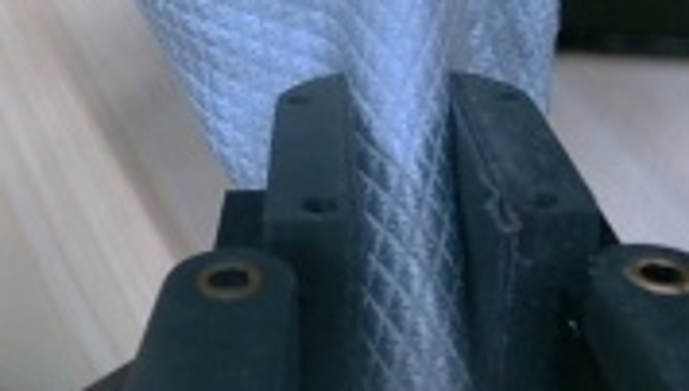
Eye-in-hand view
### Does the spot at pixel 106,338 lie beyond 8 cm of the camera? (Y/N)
Y.

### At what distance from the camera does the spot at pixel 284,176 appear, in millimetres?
81 mm.

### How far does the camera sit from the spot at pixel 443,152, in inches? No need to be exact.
4 in.

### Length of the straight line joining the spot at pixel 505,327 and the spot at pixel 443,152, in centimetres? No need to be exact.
2 cm.

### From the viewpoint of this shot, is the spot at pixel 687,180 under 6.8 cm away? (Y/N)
N.

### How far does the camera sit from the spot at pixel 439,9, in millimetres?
97 mm.

